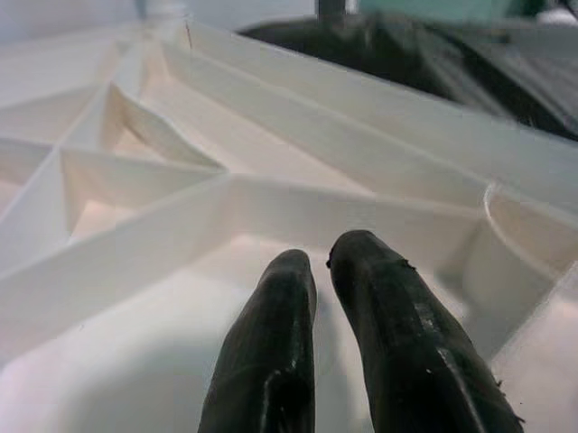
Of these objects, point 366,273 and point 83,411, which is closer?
point 366,273

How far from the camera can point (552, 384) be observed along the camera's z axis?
4.05 inches

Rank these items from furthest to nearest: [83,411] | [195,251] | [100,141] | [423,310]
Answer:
[100,141] → [195,251] → [83,411] → [423,310]

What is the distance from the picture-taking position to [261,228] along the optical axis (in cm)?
16.2

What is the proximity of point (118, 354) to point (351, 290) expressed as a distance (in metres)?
0.093

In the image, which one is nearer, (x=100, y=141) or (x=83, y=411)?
(x=83, y=411)

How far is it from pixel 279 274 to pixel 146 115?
0.181 meters

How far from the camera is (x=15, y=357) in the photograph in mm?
128

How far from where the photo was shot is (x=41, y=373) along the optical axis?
0.124 m

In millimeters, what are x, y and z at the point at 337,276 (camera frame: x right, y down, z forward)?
(11, 15, 94)

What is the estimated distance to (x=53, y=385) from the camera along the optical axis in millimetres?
121

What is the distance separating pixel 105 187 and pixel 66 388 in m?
0.099

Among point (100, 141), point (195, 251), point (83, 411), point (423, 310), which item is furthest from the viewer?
point (100, 141)

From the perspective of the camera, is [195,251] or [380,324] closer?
[380,324]

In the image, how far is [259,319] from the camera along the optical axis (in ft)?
0.219

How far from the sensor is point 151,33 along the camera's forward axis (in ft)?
1.121

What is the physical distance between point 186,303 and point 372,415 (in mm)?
94

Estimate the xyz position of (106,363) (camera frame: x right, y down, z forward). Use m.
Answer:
(-0.064, 0.051, 0.126)

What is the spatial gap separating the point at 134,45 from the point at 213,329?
0.964 ft

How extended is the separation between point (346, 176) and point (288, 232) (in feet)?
0.180

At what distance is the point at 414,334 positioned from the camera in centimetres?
6.1

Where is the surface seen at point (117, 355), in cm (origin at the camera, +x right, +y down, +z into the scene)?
(-6.1, 4.9, 12.8)

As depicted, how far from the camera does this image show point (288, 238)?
15.9 cm
